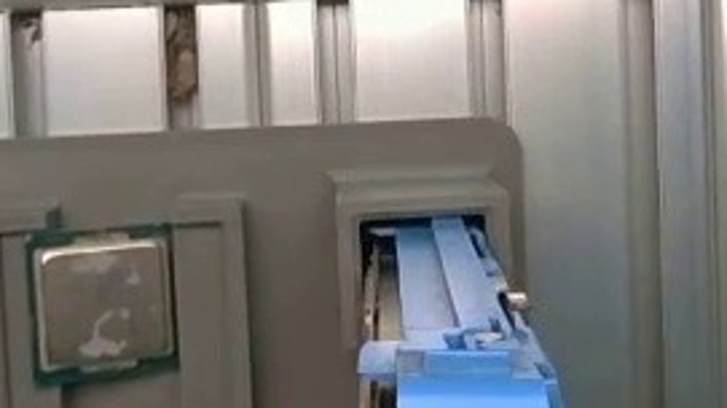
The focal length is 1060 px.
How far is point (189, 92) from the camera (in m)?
0.280
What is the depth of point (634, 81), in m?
0.284
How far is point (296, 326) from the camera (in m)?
0.272
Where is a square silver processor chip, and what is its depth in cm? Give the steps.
Pixel: (97, 285)
Endpoints: (98, 238), (107, 372)
Size in pixels = sqrt((107 - 98)^2 + (372 - 238)^2) = 134 px
Physical size: about 3.4 cm
Depth = focal length * physical size / size in pixels = 1060 * 3.4 / 134 = 26.9 cm
